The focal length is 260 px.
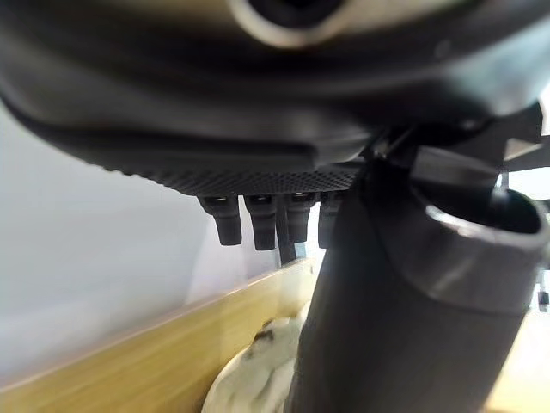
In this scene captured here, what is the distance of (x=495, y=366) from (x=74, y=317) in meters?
0.193

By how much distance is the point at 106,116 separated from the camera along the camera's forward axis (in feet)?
0.155

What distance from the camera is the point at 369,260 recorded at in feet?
0.211

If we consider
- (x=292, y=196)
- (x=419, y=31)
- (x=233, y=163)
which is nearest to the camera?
(x=419, y=31)

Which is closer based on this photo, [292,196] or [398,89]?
[398,89]

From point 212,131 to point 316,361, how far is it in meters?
0.069

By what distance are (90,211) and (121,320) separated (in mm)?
71

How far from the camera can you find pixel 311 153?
62 mm

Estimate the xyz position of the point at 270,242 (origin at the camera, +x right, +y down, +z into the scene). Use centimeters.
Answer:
(-0.9, 1.4, 14.8)

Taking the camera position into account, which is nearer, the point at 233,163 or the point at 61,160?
the point at 233,163

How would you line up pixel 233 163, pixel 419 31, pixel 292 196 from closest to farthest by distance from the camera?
pixel 419 31, pixel 233 163, pixel 292 196

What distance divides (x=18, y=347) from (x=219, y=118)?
0.542 ft

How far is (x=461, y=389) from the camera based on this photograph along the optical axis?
0.063 m

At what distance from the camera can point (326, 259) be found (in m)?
0.080

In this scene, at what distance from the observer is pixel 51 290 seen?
143mm

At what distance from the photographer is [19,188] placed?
0.133 meters

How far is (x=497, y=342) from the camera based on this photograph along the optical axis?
6.1 centimetres

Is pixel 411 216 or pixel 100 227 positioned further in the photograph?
pixel 100 227

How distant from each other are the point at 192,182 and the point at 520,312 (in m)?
0.092

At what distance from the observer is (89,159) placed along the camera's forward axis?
5.7cm

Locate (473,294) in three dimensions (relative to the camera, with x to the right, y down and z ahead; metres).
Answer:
(0.037, 0.015, 0.052)

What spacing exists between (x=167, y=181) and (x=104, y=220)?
0.392ft

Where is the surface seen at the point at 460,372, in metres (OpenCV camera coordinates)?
(0.040, 0.036, 0.061)
